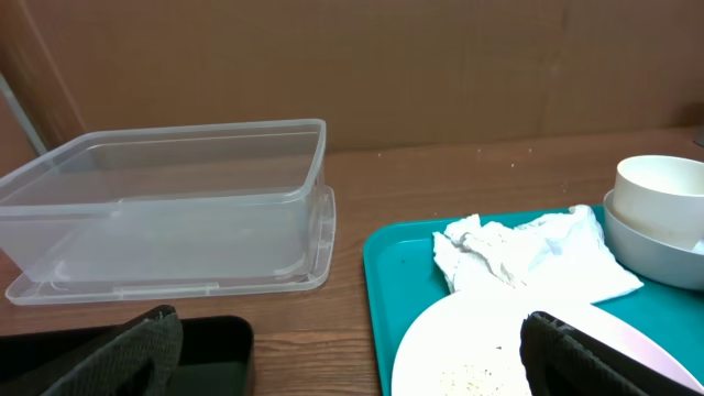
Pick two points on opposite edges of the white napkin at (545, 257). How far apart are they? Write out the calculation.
Actual span ≈ 15.3 cm
Opposite edges: (440, 267), (609, 251)
Span in the image = √((609 - 440)² + (267 - 251)²) = 170 px
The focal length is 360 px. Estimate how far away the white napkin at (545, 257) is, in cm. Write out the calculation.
Depth = focal length × actual span / span in the image = 360 × 15.3 / 170 = 32.4 cm
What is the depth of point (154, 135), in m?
0.444
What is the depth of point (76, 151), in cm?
41.9
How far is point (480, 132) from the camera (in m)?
0.607
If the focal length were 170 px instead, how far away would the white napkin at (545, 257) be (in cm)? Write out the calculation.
Depth = focal length × actual span / span in the image = 170 × 15.3 / 170 = 15.3 cm
